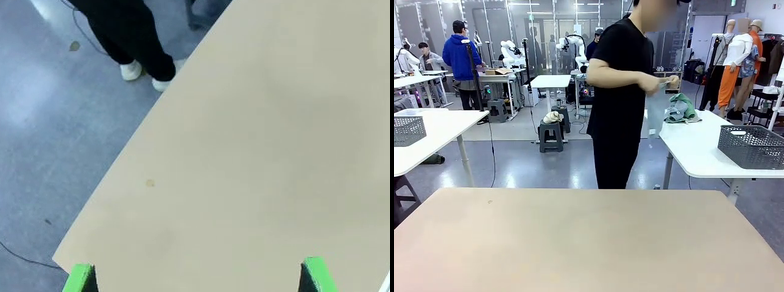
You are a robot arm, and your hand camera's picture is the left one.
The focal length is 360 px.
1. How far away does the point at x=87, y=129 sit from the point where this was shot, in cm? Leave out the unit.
193.6
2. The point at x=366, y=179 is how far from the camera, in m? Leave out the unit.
0.654
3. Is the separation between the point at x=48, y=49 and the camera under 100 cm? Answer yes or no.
no
